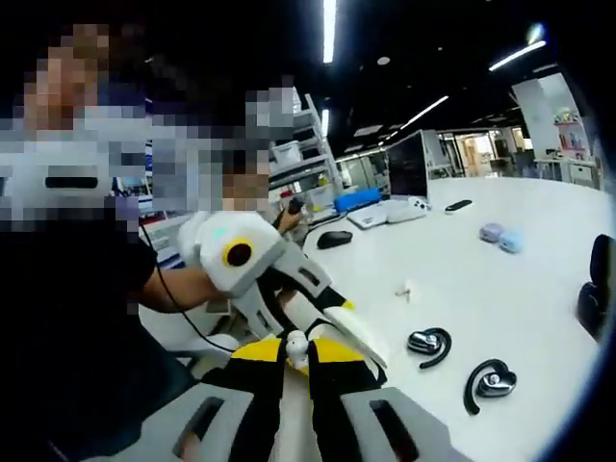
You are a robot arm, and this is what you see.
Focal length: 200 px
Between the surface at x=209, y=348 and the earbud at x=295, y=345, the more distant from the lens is the surface at x=209, y=348.
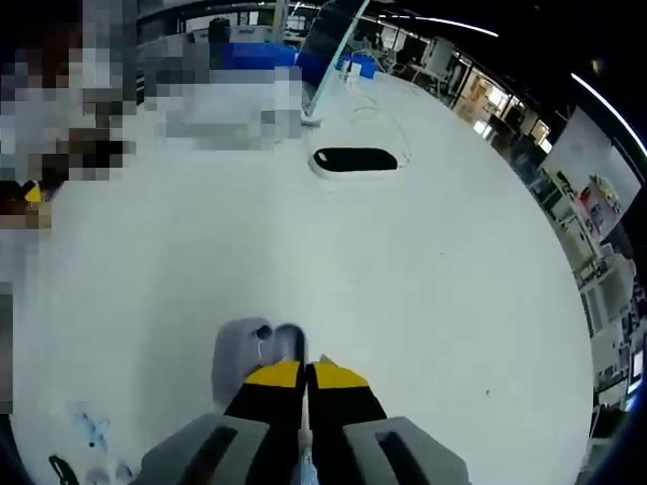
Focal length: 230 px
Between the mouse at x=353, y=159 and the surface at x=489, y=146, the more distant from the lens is the surface at x=489, y=146.
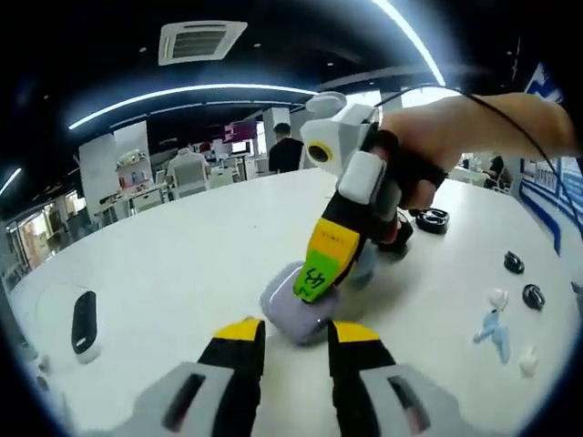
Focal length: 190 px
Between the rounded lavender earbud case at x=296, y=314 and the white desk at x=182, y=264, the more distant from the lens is the white desk.
